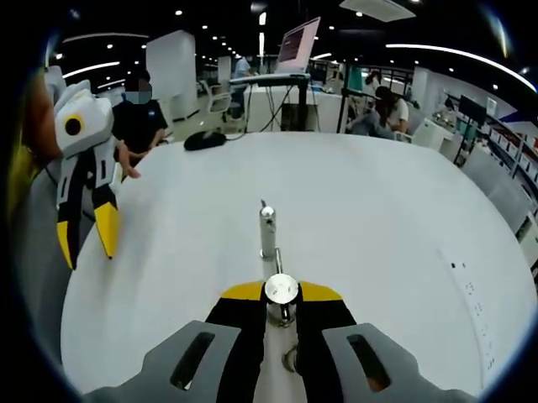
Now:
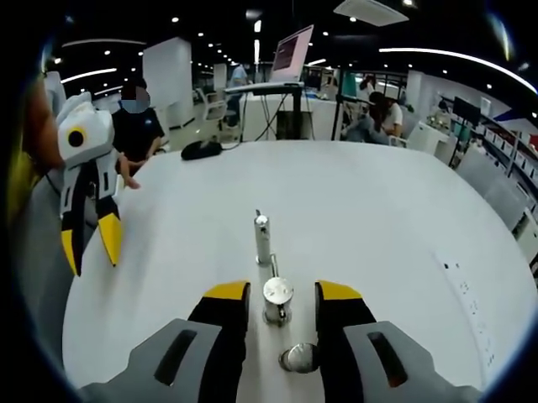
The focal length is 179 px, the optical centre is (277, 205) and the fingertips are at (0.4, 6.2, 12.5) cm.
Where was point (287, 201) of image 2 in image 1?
[293, 193]
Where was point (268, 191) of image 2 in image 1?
[273, 182]
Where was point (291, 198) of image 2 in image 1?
[296, 190]
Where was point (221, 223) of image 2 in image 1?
[224, 215]
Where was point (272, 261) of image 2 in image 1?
[277, 256]
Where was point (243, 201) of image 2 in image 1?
[247, 192]
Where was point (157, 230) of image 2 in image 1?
[158, 223]
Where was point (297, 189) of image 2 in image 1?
[302, 180]
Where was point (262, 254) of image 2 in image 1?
[267, 248]
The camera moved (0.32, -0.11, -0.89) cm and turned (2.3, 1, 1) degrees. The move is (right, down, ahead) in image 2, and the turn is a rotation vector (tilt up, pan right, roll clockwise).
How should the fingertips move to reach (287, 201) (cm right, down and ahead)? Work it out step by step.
Same point in image 1: (293, 193)
Lens distortion: small
Corrected for the turn = (293, 193) rotated by (-2.3, -1, -1) degrees = (290, 200)
Parallax in x = 290 - 287 = 3 px, too small to triangulate
Estimated depth: about 28.1 cm
Right of the camera: about 1.7 cm
Down from the camera: about -0.5 cm
From the fingertips = (right, down, depth) - fingertips = (1.7, -0.5, 28.1) - (0.4, 6.2, 12.5) = (1.3, -6.7, 15.6) cm
Between the fingers? no
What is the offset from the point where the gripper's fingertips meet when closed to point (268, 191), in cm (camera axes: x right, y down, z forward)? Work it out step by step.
Same point in image 1: (273, 182)
Lens distortion: small
Corrected for the turn = (273, 182) rotated by (-2.3, -1, -1) degrees = (270, 189)
Parallax in x = 270 - 268 = 2 px, too small to triangulate
Estimated depth: about 30.1 cm
Right of the camera = (x - centre x) * depth / focal length = (268 - 277) * 30.1 / 179 = -1.5 cm
Down from the camera = (y - centre y) * depth / focal length = (191 - 205) * 30.1 / 179 = -2.4 cm
From the fingertips = (right, down, depth) - fingertips = (-1.5, -2.4, 30.1) - (0.4, 6.2, 12.5) = (-1.9, -8.6, 17.6) cm
Between the fingers? no
